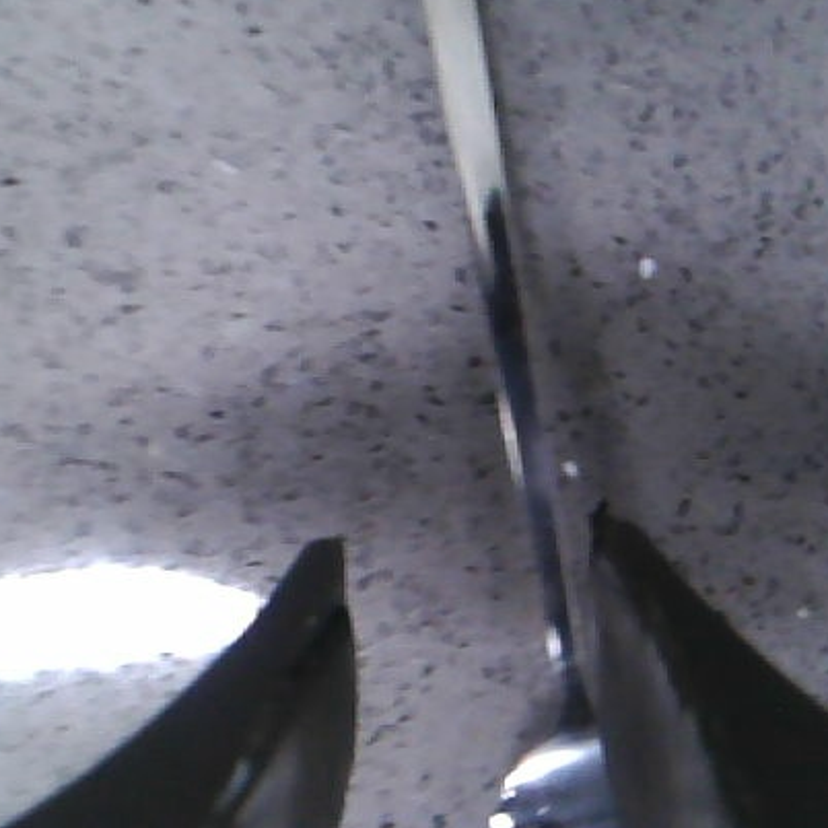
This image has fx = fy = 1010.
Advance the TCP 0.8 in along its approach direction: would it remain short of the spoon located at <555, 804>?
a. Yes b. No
a.
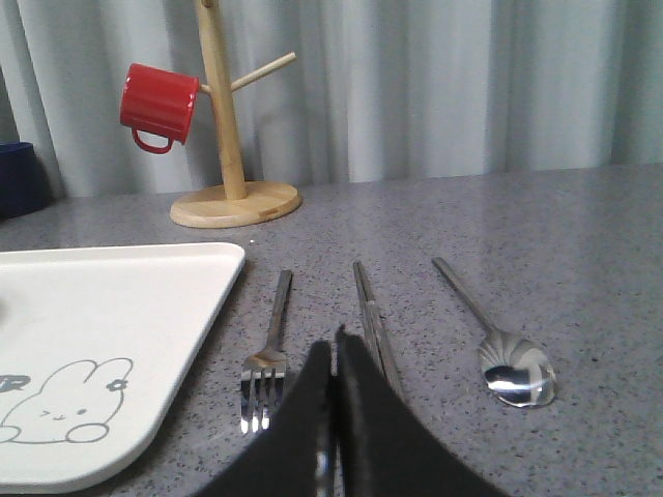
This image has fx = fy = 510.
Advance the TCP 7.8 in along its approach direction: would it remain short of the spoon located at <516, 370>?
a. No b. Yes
a.
